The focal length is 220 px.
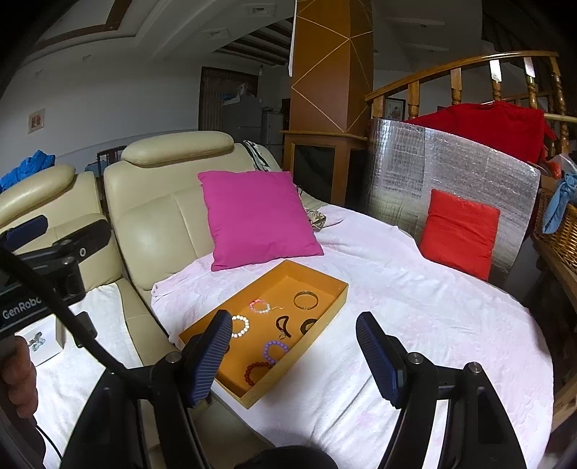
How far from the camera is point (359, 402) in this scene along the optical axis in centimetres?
32.7

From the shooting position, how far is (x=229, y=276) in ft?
2.103

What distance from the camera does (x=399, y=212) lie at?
1166mm

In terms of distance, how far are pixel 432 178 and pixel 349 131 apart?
0.505 m

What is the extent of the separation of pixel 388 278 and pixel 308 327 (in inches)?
13.89

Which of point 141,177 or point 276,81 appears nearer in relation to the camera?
point 141,177

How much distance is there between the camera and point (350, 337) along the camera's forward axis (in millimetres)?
465

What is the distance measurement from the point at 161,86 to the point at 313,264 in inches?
175.57

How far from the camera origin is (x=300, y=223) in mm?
794

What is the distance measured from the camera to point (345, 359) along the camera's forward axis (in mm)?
411

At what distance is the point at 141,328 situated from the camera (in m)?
0.454

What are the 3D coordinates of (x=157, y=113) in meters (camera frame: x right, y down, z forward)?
(-2.480, -2.592, 2.913)

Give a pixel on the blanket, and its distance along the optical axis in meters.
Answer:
(415, 325), 0.485 meters

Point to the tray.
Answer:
(335,299)

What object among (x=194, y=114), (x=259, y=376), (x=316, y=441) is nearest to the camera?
(x=316, y=441)

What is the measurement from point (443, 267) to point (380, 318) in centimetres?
46.1

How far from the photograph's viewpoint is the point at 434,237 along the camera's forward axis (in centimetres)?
88.9

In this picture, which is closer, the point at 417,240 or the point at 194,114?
the point at 417,240

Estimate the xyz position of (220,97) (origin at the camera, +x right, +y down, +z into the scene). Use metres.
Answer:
(-1.524, -3.353, 3.710)
